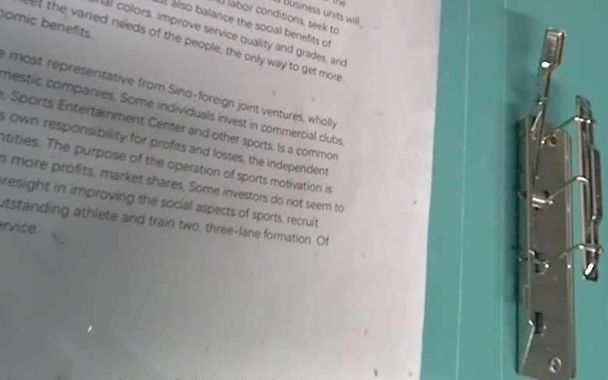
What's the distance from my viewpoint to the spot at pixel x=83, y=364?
It's about 151 millimeters away.
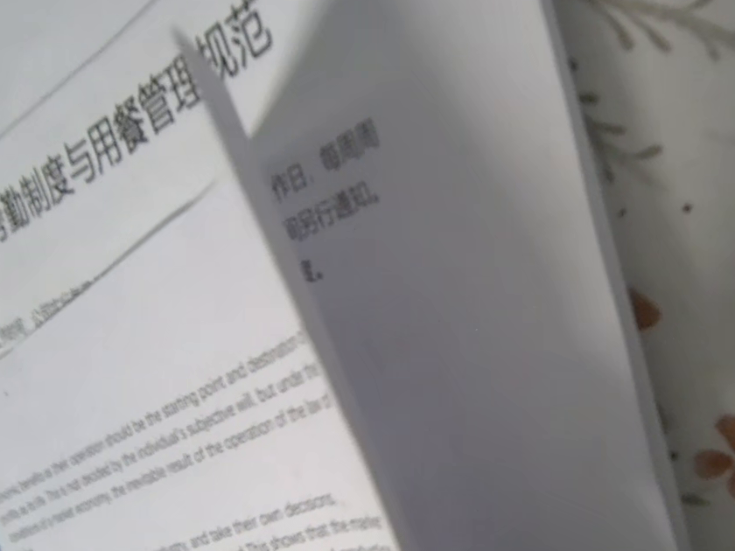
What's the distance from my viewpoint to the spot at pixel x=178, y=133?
It's about 126 millimeters away.
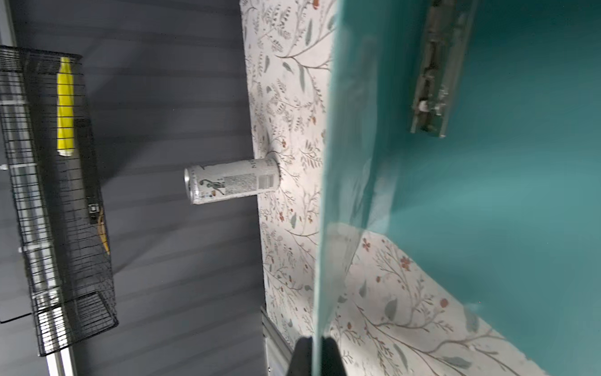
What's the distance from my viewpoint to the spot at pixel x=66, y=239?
It's about 540 millimeters away.
